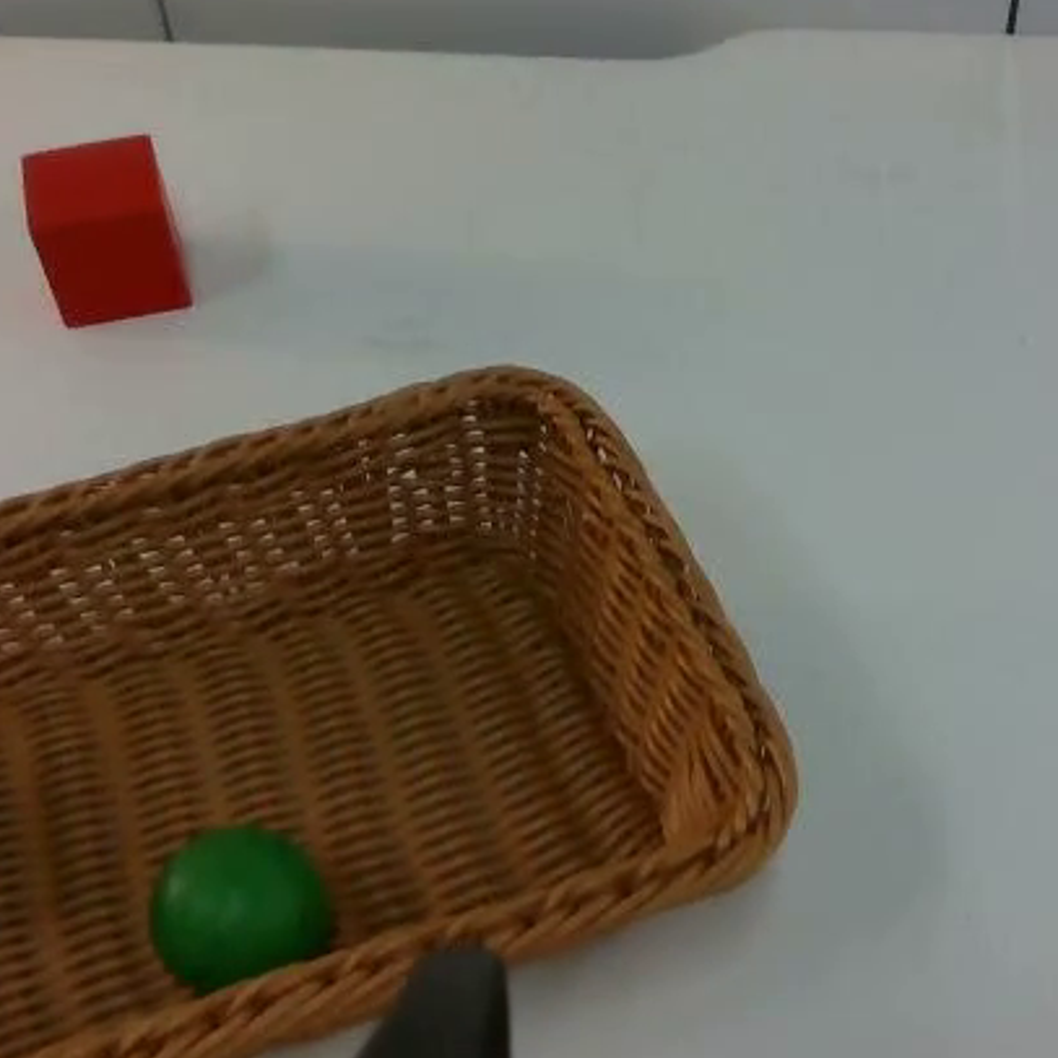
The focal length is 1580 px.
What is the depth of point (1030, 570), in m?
0.520
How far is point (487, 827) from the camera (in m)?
0.448
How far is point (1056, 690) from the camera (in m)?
0.487
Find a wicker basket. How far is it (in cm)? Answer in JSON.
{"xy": [414, 632], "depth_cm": 49.6}
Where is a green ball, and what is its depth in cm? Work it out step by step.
Position in the image: (243, 911)
Endpoints: (151, 930), (319, 874)
Size in pixels = sqrt((319 - 151)**2 + (930 - 874)**2) = 177 px
True size ~ 4.3 cm
Distance = focal length * true size / size in pixels = 1580 * 4.3 / 177 = 38.4 cm
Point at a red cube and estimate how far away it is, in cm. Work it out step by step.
Position in the image: (97, 204)
Endpoints: (83, 145), (122, 317)
Size in pixels = sqrt((122 - 83)**2 + (317 - 145)**2) = 176 px
True size ~ 6.6 cm
Distance = focal length * true size / size in pixels = 1580 * 6.6 / 176 = 59.2 cm
